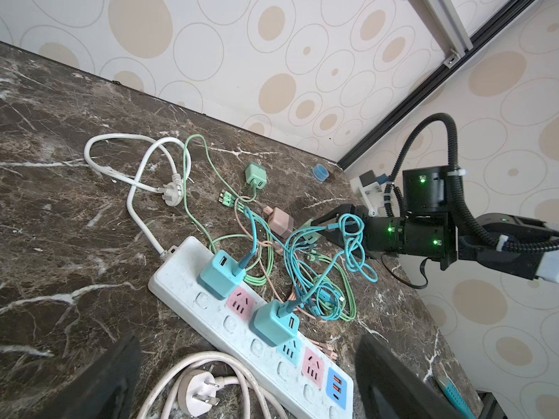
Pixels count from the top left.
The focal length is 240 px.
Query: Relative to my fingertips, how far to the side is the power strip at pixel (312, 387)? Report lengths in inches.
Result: Maybe 3.3 inches right.
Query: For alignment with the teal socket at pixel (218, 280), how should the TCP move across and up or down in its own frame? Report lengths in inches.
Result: It's 1.1 inches left and 3.7 inches down in the gripper's frame.
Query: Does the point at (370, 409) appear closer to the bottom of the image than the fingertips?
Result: Yes.
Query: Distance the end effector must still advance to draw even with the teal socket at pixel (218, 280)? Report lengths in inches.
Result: Roughly 5.7 inches ahead of the tips.
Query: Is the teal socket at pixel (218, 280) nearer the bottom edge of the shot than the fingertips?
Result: No.
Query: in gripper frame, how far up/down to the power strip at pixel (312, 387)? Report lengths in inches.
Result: Move the gripper 8.9 inches down.
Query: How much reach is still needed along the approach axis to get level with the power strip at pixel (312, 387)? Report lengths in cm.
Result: 11.1 centimetres along the approach axis.
